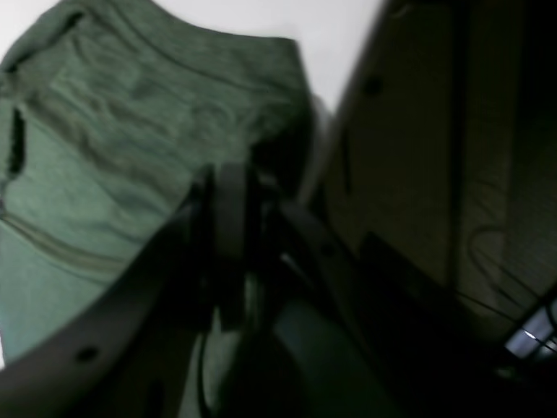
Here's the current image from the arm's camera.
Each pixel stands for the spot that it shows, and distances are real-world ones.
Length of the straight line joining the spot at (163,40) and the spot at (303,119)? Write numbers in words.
Ninety-five millimetres
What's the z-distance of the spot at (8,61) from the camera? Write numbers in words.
Three hundred eighty-two millimetres
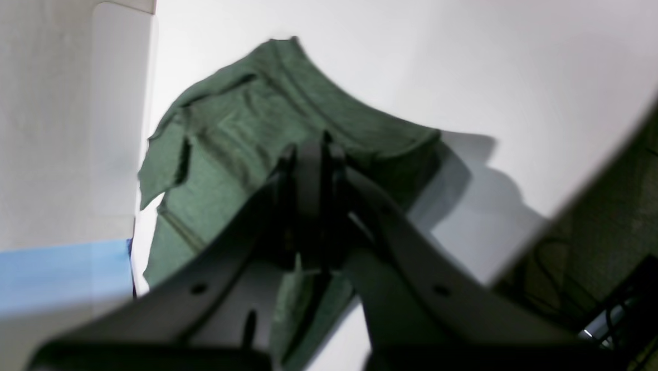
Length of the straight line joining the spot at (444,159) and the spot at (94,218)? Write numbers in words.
Nine hundred sixty-eight millimetres
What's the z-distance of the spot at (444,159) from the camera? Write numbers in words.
One hundred sixteen millimetres
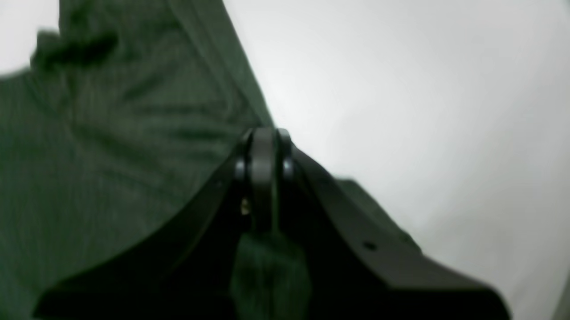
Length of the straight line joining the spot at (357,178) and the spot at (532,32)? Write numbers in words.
One hundred eighty-six millimetres
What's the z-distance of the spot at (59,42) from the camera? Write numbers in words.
One hundred forty-seven millimetres
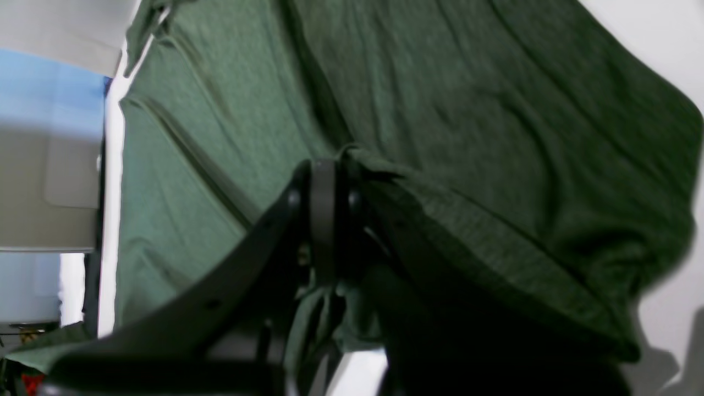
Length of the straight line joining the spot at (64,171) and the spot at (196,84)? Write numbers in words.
Six hundred sixty-one millimetres
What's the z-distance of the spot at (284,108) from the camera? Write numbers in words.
One hundred eighty-two millimetres
